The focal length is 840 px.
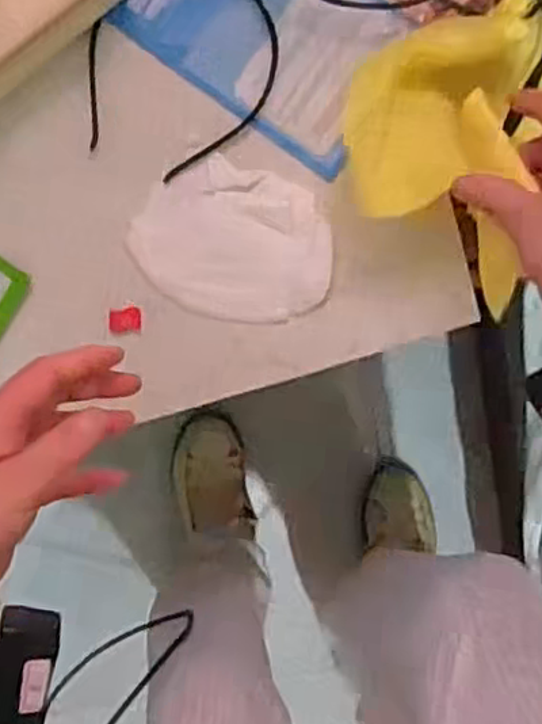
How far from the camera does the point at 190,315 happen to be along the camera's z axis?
0.597 m

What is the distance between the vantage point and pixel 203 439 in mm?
1133

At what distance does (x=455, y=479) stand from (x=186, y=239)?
76.8cm

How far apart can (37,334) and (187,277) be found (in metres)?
0.116

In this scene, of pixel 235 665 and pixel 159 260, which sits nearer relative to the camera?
pixel 159 260

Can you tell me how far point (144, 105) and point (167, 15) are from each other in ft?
0.205

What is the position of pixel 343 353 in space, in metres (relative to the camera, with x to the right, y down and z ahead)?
(0.050, -0.007, 0.621)

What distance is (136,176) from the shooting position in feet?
1.891

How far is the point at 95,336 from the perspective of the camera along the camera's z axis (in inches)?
23.43

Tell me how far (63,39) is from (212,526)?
72.9 cm

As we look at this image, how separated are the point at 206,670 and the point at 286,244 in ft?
1.158

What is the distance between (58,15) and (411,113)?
23.4cm

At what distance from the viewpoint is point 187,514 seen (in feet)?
3.718

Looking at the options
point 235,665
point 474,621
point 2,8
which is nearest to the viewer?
point 2,8

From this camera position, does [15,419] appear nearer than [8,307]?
Yes

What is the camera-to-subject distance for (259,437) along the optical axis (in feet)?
3.984

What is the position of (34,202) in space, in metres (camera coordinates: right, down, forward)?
(-0.168, -0.113, 0.573)

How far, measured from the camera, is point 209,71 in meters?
0.567

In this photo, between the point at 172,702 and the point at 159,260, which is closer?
the point at 159,260

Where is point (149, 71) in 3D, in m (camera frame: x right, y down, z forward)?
(-0.084, -0.201, 0.562)

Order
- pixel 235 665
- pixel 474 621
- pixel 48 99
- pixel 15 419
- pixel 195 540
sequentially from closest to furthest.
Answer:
pixel 15 419, pixel 48 99, pixel 474 621, pixel 235 665, pixel 195 540

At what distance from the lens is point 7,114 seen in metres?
0.552

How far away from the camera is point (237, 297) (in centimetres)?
59.9
